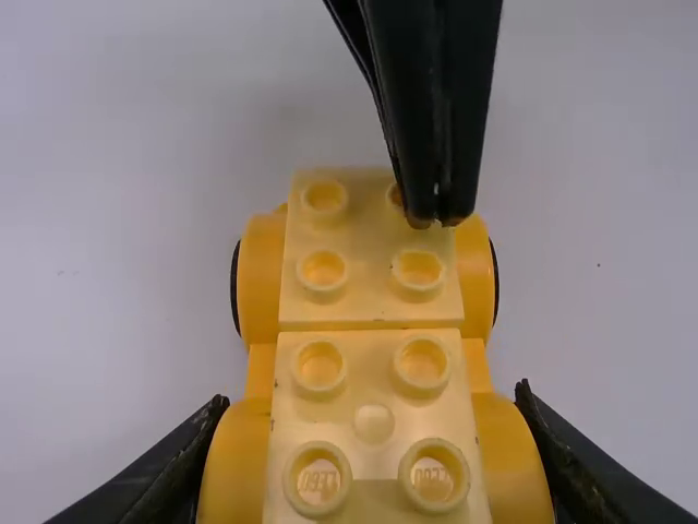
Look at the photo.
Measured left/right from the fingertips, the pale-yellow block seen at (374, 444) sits 0.2 cm right.
